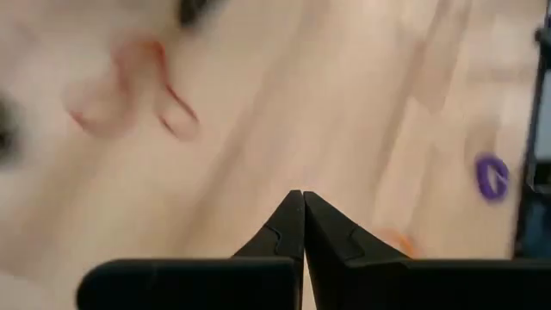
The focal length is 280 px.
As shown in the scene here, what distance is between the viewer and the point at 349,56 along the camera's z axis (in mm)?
273

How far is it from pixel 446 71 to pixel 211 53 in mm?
274

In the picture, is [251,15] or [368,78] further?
[368,78]

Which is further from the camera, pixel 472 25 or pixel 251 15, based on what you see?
pixel 472 25

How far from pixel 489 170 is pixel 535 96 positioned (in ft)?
0.570

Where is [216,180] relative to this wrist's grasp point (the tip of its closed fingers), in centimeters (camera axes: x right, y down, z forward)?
(-5.5, -0.2, 9.4)

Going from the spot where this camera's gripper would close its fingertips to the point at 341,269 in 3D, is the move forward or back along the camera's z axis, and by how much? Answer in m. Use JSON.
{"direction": "back", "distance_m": 0.051}

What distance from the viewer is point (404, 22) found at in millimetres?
312

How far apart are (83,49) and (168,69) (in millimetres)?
54

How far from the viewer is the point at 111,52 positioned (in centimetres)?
19.1

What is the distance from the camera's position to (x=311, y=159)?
236 mm

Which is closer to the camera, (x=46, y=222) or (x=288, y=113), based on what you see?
(x=46, y=222)

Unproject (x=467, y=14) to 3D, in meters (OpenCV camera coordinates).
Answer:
(0.250, -0.189, 0.364)

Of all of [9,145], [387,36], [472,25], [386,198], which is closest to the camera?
[9,145]

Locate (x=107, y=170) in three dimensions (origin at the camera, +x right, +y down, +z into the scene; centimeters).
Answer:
(-11.0, 0.8, 17.8)

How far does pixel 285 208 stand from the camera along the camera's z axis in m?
0.087

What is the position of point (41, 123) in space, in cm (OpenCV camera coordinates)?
(-14.5, -2.1, 16.9)

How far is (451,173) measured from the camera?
0.981 ft

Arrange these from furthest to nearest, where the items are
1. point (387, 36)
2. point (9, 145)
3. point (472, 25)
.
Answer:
point (472, 25), point (387, 36), point (9, 145)

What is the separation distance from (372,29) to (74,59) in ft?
0.877

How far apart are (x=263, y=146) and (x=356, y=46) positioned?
0.149 meters

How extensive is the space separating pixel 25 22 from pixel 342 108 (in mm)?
238

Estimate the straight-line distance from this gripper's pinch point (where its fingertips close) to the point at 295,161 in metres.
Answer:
0.122

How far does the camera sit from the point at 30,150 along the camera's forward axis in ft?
0.541

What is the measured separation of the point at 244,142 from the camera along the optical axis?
21.7 centimetres

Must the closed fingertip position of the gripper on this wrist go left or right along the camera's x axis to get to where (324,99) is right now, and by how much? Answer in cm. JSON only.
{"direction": "right", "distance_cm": 3.2}

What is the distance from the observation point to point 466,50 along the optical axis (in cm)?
34.9
